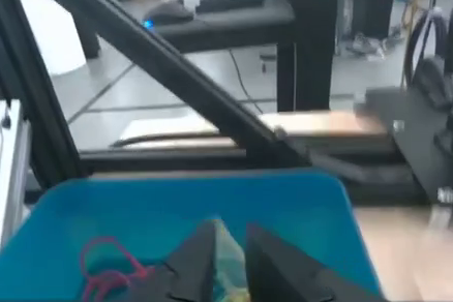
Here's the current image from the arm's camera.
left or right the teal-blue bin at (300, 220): Right
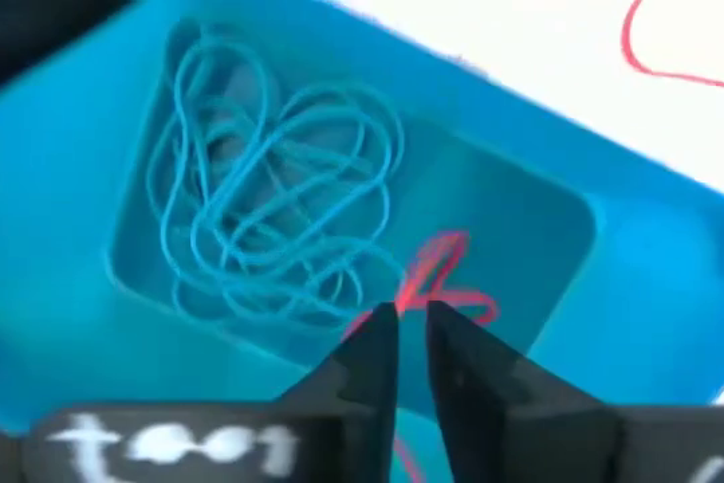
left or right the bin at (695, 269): Right
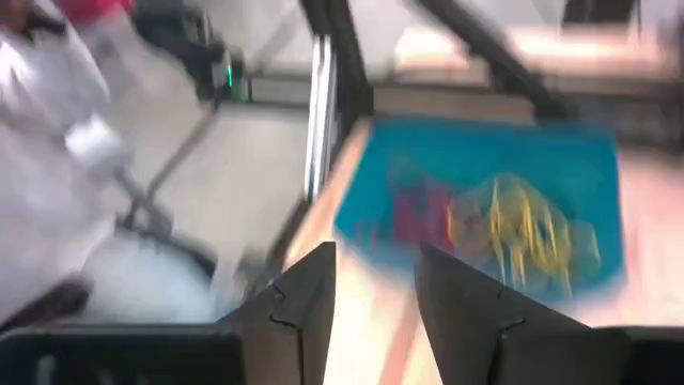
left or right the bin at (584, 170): Right
